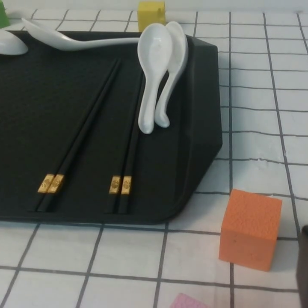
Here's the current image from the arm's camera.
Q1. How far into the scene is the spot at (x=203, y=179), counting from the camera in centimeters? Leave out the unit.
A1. 30.5

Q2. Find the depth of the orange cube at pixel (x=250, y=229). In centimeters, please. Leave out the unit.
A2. 23.0

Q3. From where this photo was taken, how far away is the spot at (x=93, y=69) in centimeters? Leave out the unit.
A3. 43.6

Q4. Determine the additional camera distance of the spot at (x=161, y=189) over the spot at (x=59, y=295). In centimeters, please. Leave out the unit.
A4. 5.8

